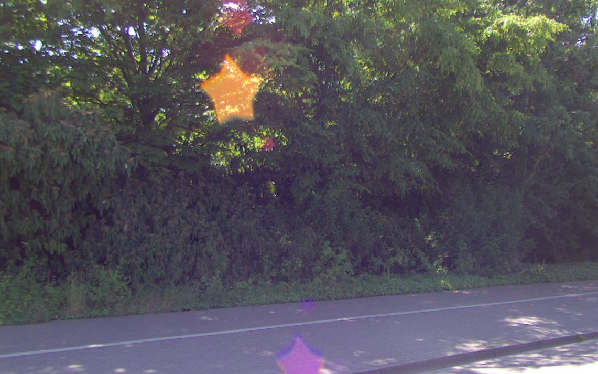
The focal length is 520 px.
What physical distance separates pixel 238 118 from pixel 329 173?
9.34ft

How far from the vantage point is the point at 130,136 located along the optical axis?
41.2 ft

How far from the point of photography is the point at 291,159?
13106 mm

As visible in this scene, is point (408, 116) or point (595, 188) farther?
point (595, 188)

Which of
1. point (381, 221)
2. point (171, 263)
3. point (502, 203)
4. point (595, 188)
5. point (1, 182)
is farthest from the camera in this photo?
point (595, 188)

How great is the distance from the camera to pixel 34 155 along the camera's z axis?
832cm

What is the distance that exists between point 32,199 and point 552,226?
16.7 meters

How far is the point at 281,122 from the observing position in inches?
454

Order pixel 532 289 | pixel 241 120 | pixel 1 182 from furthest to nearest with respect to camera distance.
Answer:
1. pixel 532 289
2. pixel 241 120
3. pixel 1 182

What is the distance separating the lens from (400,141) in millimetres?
13614

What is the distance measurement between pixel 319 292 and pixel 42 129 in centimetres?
594

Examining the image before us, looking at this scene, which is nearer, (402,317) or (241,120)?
(402,317)

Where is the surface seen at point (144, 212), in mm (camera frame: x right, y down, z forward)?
(-3311, 519, 10982)

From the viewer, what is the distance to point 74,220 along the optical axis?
10.0m

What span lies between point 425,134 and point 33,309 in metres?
9.35

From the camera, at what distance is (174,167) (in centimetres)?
1321

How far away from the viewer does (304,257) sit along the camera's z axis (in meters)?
11.7

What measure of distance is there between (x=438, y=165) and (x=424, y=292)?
434cm

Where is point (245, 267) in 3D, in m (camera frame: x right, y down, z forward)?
(-1.23, 1.74, 11.51)

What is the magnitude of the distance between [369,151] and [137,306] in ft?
22.5

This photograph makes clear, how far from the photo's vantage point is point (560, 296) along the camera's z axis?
36.6ft

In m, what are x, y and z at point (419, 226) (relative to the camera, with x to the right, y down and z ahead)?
(3.24, 1.04, 13.98)

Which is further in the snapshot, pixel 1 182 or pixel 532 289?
pixel 532 289
